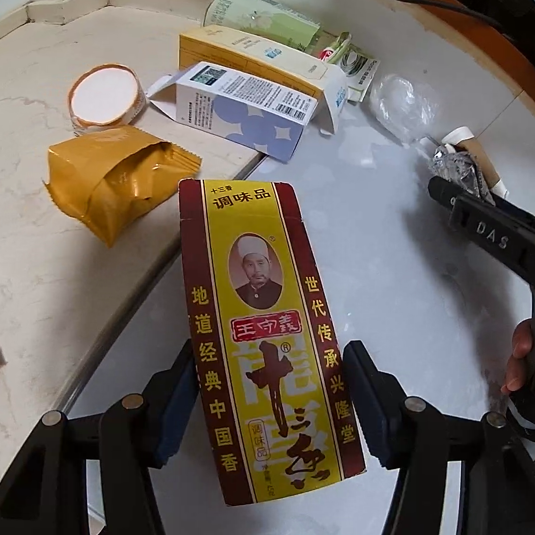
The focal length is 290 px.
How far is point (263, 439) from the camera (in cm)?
9.4
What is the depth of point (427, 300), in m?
0.172
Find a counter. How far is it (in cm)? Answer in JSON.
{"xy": [376, 256], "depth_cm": 17.3}
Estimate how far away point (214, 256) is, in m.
0.115
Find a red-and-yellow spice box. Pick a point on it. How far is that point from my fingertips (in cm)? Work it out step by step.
Where the fingertips would meet: at (269, 349), depth ≈ 13.1 cm
Red-and-yellow spice box: at (267, 331), depth ≈ 10.9 cm
Ahead = object depth - fingertip depth = 10.9 - 13.1 = -2.2 cm
Right of the fingertips ≈ -0.1 cm
Down from the fingertips ≈ -1.3 cm
Straight-line distance = √(ahead² + right² + down²) = √((-2.2)² + (-0.1)² + (-1.3)²) = 2.6 cm
